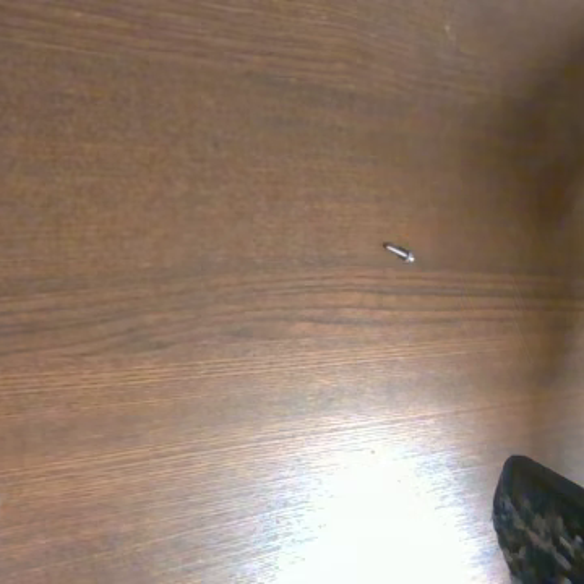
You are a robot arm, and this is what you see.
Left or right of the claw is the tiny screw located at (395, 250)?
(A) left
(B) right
(B)
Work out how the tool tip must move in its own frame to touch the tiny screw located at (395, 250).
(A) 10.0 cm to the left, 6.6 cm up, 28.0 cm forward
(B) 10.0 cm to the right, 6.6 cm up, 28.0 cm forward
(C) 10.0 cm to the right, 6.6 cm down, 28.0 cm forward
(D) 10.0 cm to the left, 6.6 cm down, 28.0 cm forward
(C)
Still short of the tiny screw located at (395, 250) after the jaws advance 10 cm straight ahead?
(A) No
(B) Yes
(B)
